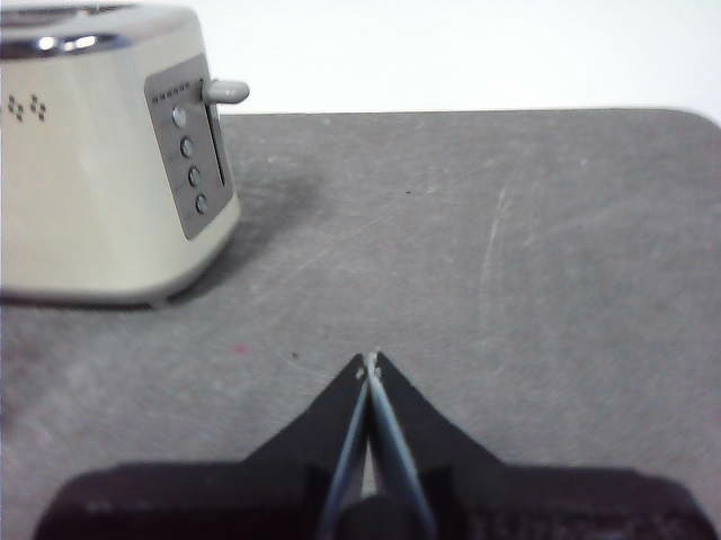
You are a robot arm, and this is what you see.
| tool-frame move to the grey lever (cm) | left 10.6 / up 5.9 / forward 27.0 |
| fingertip plane to the toaster (cm) | 20.4 |
| the toaster offset from gripper (L/R) (cm) | left 15.4 |
